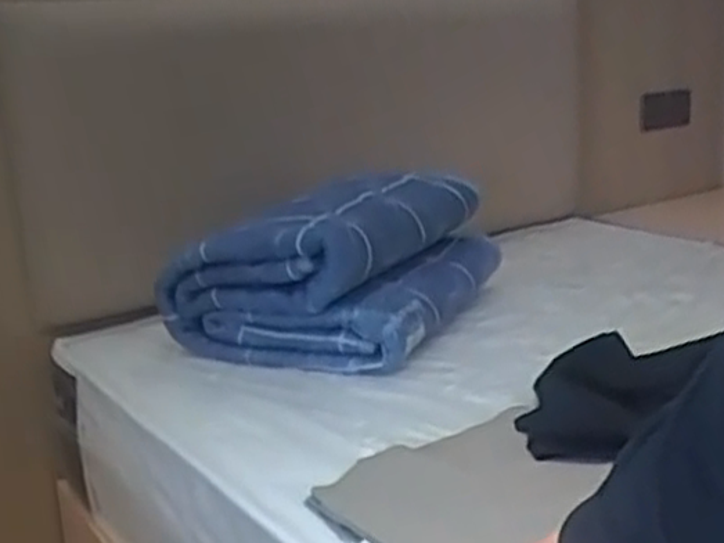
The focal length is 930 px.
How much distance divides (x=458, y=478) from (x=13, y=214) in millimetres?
655

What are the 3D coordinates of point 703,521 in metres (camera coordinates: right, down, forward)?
(0.104, 0.076, 0.285)

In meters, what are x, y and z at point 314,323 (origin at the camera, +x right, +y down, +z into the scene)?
(-0.060, 0.066, 1.181)

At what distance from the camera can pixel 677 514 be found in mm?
290

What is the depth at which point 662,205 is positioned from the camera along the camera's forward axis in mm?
2119

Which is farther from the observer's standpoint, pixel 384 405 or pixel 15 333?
pixel 15 333

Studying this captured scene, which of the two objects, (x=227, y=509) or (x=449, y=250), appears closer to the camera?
(x=227, y=509)

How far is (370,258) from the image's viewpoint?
1.203 metres

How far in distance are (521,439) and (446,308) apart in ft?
1.369

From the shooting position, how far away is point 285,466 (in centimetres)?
94.7

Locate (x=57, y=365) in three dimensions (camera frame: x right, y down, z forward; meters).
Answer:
(-0.415, 0.127, 1.262)

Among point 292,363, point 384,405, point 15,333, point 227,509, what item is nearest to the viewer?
point 227,509

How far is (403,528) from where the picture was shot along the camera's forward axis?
822 mm

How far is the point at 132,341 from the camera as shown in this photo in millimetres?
1346

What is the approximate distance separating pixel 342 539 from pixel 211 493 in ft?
0.586

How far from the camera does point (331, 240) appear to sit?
1.158 meters

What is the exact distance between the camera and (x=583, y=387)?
1.017 metres

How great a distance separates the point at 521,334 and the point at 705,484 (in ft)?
3.354

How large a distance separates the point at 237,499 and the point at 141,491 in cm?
25.6

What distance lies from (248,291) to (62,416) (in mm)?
339

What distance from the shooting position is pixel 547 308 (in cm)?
140.1

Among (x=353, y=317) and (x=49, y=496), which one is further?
(x=49, y=496)

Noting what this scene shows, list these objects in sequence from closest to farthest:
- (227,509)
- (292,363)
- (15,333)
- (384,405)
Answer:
1. (227,509)
2. (384,405)
3. (292,363)
4. (15,333)
